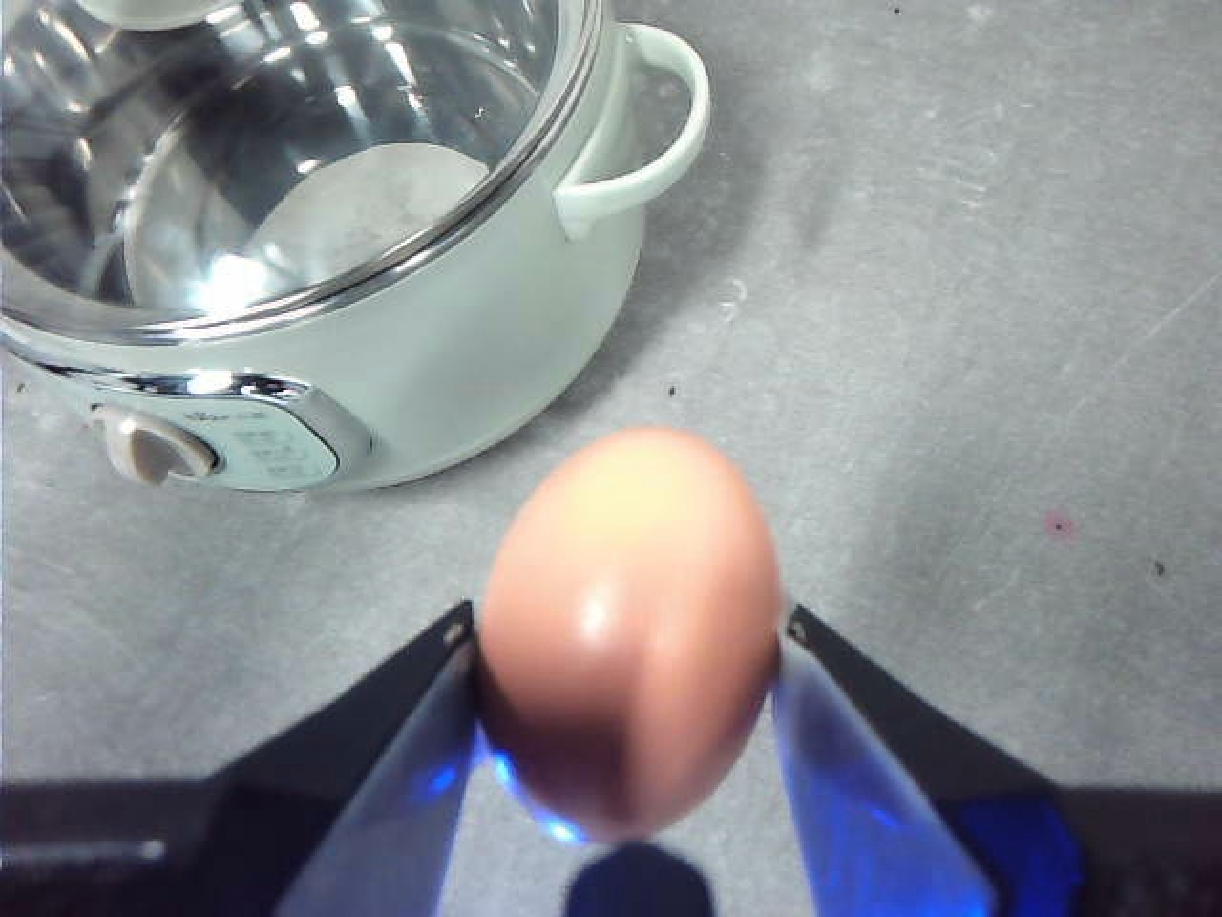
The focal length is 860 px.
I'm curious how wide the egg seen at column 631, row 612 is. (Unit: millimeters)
41 millimeters.
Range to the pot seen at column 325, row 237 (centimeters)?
38.4 centimeters.
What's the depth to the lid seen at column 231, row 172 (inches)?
15.4 inches.
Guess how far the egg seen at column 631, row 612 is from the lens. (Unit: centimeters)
10.3 centimeters.
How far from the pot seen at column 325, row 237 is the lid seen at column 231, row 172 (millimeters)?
55 millimeters.
